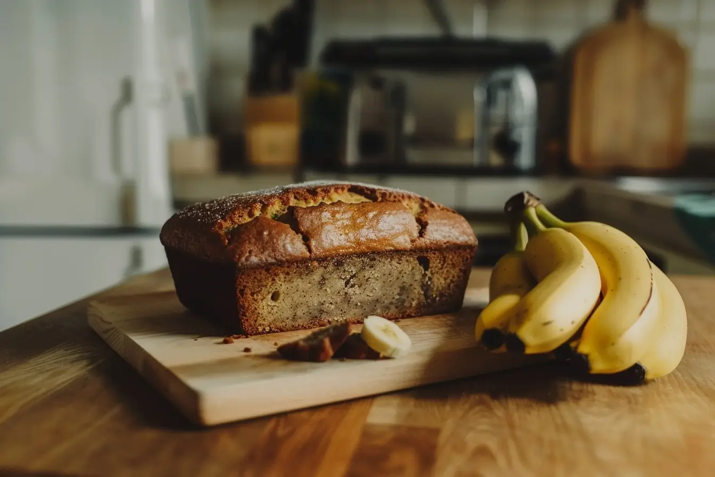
**Question:** If you measured the banana bread loaf at (317, 256) with a tape, what would you get along its longest side? Roughly is fine.
**Answer:** 26 cm

**Question:** Give your best guess for how wide the wooden container at (272, 129) is. Roughly is fine.
**Answer:** 11 cm

